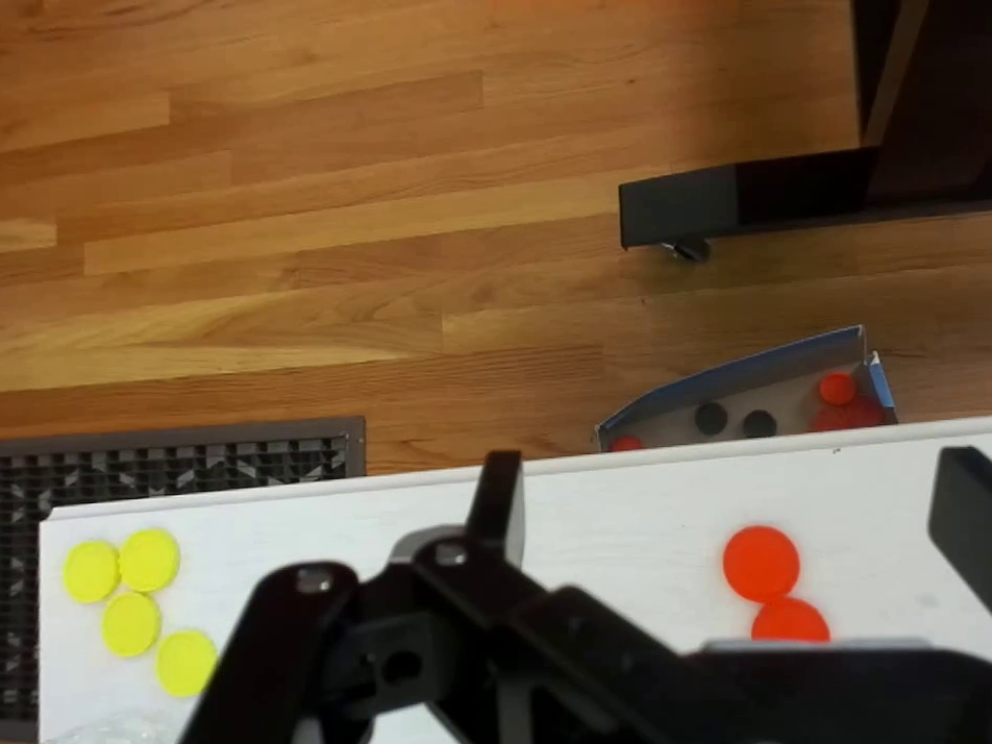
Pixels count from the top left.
If the orange circle near (758, 550) were picked up and set down right beside the orange-red circle near (837, 387), would it have moved mostly toward the camera or away from the camera? away from the camera
If this picture were projected onto a screen, which side would the orange circle near (758, 550) be on for the audience in front: right or left? right
